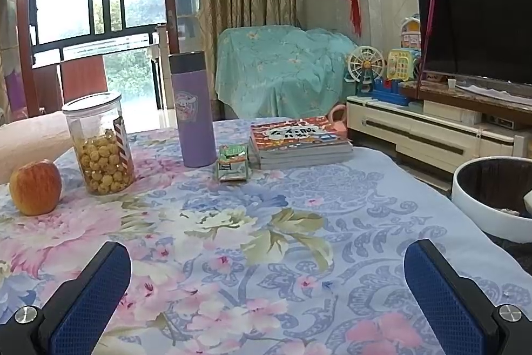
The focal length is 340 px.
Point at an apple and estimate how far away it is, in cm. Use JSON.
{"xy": [36, 186], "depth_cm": 39.9}
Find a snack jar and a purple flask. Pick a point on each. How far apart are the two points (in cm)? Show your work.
Snack jar: at (101, 146), depth ≈ 46.7 cm
Purple flask: at (193, 116), depth ≈ 54.1 cm
Difference in the image plane ≈ 14.0 cm
Depth difference = 54.1 − 46.7 = 7.4 cm
Straight-line distance = √(difference in the image plane² + depth difference²) = √(14.0² + 7.4²) = 15.8 cm
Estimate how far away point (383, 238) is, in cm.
31.8
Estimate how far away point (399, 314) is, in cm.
22.0
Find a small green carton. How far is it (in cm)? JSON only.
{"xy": [233, 162], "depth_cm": 49.2}
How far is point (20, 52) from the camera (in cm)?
207.4
